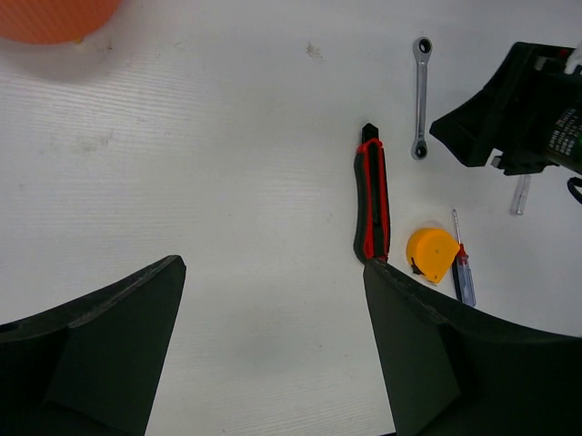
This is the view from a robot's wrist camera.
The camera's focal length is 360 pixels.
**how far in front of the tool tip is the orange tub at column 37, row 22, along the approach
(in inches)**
6.9 in

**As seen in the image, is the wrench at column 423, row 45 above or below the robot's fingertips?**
above

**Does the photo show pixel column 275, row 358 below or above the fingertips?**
below

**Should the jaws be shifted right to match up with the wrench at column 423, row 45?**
yes

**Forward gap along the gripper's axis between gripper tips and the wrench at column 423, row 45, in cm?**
33.6 cm

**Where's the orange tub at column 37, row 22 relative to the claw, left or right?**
left

